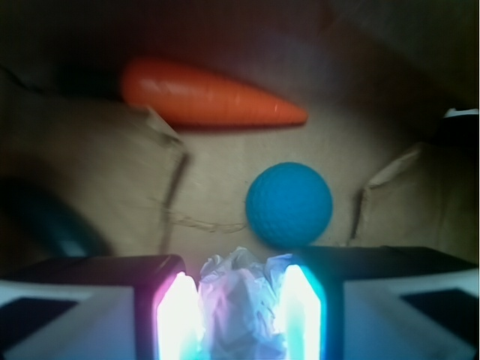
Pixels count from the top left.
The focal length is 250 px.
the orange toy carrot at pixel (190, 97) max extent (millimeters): 83
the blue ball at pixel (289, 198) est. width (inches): 1.5
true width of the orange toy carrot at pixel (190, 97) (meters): 0.026
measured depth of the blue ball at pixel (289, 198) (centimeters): 10.2
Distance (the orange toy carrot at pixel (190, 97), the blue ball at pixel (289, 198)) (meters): 0.067
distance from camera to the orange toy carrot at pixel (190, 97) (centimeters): 12.0
